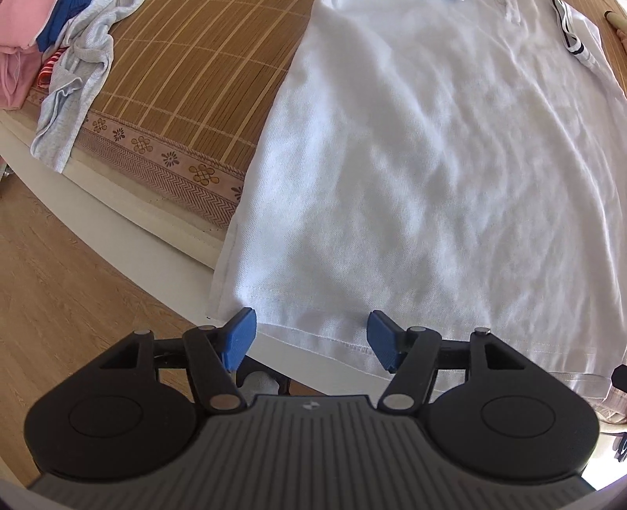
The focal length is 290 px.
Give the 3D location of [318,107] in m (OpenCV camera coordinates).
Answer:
(0.003, -0.088, 0.160)

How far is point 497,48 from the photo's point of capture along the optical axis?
15.6 centimetres

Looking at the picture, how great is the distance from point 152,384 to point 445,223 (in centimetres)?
16.1

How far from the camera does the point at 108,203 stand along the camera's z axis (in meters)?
0.181

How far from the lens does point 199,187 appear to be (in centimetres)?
17.2

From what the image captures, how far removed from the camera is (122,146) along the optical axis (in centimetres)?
17.6

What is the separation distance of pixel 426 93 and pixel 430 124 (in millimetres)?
24

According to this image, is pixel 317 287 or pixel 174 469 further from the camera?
pixel 317 287

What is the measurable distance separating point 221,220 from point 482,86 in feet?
0.662

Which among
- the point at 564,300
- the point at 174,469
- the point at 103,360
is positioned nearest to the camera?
the point at 174,469

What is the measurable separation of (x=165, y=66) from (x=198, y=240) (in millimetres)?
145

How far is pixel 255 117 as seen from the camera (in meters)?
0.169

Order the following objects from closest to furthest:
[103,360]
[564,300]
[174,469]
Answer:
[174,469] < [103,360] < [564,300]

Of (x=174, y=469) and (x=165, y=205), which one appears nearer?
(x=174, y=469)

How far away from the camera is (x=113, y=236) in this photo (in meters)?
0.188

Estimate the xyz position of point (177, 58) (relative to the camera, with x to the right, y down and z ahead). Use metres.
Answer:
(-0.106, -0.154, 0.173)

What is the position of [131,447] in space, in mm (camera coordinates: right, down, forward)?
(-37, 39, 41)

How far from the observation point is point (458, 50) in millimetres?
157

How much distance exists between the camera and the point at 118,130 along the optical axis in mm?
176

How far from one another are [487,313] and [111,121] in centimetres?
30.6

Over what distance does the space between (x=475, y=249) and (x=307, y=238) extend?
101 mm

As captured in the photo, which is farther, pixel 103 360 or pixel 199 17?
pixel 199 17

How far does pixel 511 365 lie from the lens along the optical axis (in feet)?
0.236
